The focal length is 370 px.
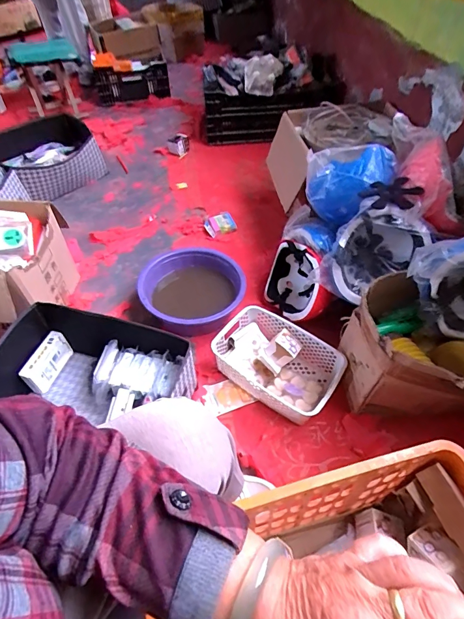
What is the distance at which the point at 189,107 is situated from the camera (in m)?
2.09

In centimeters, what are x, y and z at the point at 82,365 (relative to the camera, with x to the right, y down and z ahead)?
(-39.9, 15.0, 98.2)

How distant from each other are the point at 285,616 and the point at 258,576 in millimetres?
28

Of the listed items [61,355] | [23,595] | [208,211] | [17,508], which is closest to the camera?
[23,595]

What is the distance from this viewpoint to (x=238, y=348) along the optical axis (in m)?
0.95

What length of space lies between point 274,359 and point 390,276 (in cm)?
33.3

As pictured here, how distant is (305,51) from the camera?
162.0 cm

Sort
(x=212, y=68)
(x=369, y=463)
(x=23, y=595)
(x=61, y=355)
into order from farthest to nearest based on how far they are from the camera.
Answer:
(x=212, y=68)
(x=61, y=355)
(x=369, y=463)
(x=23, y=595)

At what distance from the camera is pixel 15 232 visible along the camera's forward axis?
2.994ft

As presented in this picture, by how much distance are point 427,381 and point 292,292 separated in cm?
50.5

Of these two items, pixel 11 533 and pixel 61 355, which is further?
pixel 61 355

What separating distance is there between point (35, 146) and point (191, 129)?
748mm

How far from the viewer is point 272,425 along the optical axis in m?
0.87

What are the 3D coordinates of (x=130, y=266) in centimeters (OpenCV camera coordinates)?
(-34.6, -14.7, 124.8)

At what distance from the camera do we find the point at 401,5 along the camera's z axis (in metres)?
1.09

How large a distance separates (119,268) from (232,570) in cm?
112.0

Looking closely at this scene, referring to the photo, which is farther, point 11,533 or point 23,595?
point 11,533

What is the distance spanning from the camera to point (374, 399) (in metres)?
0.80

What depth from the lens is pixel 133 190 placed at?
160.9 cm

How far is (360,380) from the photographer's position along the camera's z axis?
2.623 ft

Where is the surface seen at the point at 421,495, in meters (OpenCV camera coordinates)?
(0.294, 0.289, 0.572)

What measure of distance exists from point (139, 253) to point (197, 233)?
0.729 ft

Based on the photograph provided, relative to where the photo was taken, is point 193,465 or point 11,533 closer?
point 11,533
